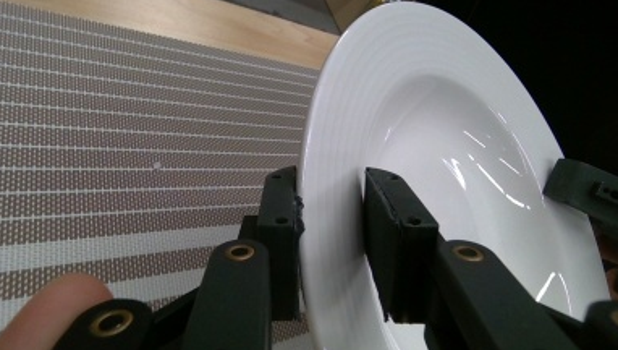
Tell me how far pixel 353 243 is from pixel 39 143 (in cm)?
16.8

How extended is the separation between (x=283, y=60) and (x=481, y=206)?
211 millimetres

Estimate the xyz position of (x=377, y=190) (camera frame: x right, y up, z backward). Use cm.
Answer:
(1.7, -0.4, -9.0)

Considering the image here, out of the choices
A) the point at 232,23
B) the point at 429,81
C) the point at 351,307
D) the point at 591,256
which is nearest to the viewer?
the point at 351,307

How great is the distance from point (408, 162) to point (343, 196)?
0.274 ft

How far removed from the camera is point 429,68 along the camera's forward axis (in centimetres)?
16.4

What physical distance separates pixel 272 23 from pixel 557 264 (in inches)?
11.85

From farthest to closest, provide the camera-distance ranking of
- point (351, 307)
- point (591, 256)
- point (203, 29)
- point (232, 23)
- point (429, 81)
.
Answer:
point (232, 23)
point (203, 29)
point (591, 256)
point (429, 81)
point (351, 307)

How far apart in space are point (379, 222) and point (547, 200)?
0.533 ft

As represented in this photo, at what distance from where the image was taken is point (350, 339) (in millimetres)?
84

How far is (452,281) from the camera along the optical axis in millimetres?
63

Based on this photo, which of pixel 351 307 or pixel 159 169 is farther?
pixel 159 169

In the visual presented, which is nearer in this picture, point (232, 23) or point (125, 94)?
point (125, 94)

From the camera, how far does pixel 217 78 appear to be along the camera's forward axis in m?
0.263

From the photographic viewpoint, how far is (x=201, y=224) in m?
0.195

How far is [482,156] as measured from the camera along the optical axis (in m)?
0.196

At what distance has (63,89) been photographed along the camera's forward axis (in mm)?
192

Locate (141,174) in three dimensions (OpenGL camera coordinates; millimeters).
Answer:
(-92, 0, -191)

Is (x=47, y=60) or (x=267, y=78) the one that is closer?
(x=47, y=60)

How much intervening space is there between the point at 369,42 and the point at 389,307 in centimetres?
8.8

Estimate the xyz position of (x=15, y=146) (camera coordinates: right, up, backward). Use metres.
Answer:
(-0.141, 0.014, -0.164)

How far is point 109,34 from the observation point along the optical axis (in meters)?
0.229

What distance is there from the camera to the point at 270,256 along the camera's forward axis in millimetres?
75
